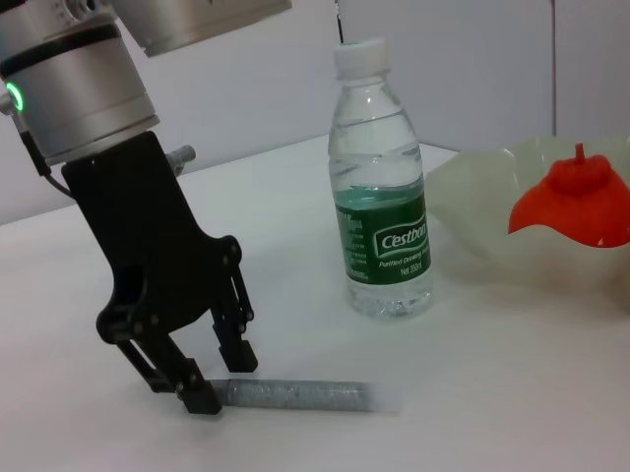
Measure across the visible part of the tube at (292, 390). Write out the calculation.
Actual size ≈ 1.6 cm
Opposite edges: (292, 409), (293, 380)
Size in pixels = √((293 - 292)² + (409 - 380)²) = 29 px
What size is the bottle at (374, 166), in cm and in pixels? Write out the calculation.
Actual size ≈ 18.0 cm
Opposite edges: (360, 42), (393, 316)
Size in pixels = √((393 - 360)² + (316 - 42)²) = 276 px
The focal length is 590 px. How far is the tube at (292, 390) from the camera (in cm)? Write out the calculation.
Distance from the camera = focal length · actual size / size in pixels = 590 · 1.6 / 29 = 32.6 cm
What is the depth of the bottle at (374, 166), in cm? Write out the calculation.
Distance from the camera = focal length · actual size / size in pixels = 590 · 18.0 / 276 = 38.5 cm
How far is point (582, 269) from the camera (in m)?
0.379
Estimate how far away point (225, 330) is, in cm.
35.5
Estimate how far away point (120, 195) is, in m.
0.273
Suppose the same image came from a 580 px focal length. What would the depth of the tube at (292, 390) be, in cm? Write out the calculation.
Distance from the camera = focal length · actual size / size in pixels = 580 · 1.6 / 29 = 32.0 cm
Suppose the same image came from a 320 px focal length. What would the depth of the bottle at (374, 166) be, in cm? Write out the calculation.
Distance from the camera = focal length · actual size / size in pixels = 320 · 18.0 / 276 = 20.9 cm
